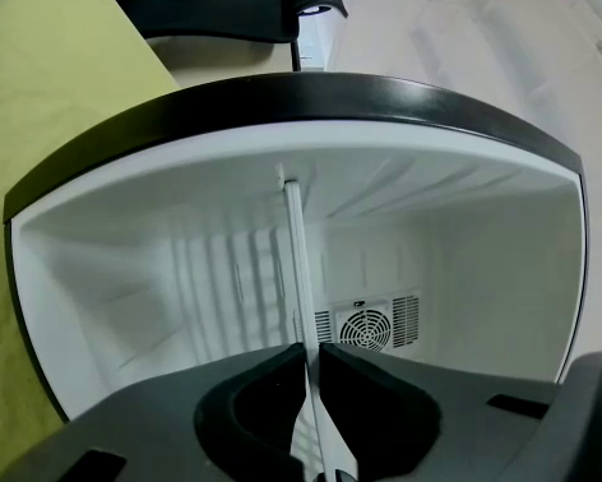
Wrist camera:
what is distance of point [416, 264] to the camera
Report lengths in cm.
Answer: 26.8 centimeters
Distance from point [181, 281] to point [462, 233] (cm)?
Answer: 39.0 centimeters
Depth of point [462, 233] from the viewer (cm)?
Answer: 21.1 centimeters
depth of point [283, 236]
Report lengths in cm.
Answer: 25.9 centimeters
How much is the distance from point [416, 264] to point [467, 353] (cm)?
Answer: 15.7 centimeters
